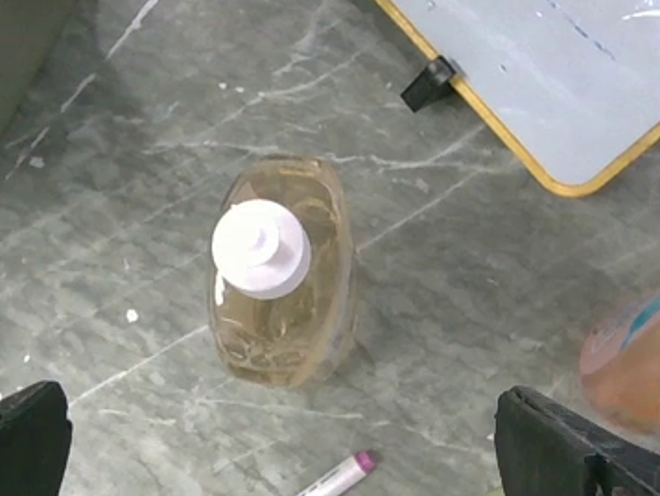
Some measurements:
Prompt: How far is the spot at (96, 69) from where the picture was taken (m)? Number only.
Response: 0.446

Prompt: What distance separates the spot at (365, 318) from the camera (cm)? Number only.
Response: 40.6

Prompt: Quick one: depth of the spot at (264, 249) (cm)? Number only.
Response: 22.3

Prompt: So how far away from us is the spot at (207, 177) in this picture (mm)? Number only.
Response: 428

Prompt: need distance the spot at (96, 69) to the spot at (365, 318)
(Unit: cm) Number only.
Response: 22.3

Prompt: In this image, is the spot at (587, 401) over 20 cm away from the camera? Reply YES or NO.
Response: YES

